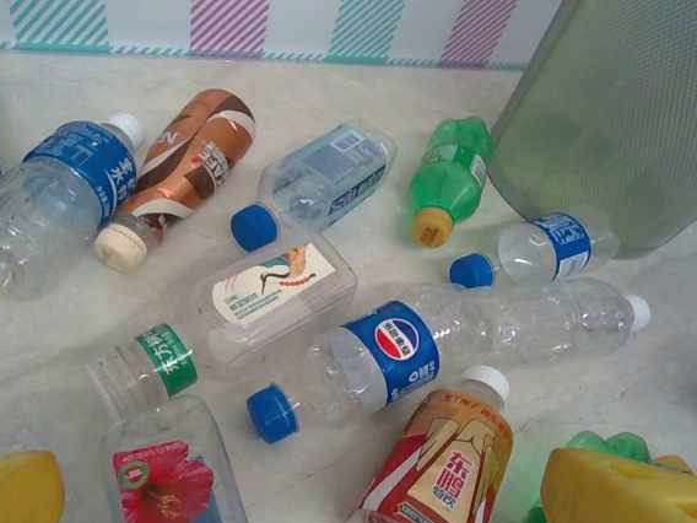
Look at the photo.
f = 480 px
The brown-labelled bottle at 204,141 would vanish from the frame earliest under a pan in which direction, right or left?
right

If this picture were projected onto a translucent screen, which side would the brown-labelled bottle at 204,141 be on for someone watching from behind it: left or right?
right

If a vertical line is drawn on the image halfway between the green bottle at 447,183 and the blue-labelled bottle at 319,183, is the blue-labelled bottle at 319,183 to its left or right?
left

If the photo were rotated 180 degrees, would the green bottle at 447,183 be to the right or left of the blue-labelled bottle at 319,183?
left

